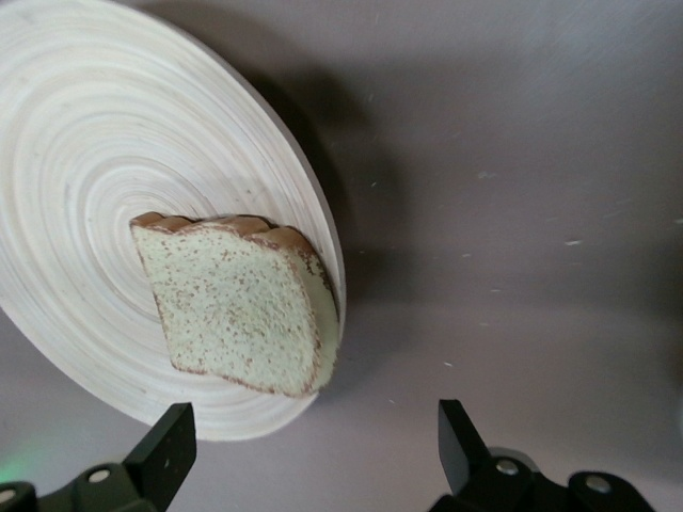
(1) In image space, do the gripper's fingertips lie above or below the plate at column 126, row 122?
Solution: below
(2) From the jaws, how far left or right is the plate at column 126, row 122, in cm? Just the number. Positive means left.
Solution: +11.9
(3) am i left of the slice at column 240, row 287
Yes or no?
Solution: no
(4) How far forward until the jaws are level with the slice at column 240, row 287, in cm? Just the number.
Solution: 8.4
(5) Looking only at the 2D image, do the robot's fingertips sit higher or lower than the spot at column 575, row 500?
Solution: higher
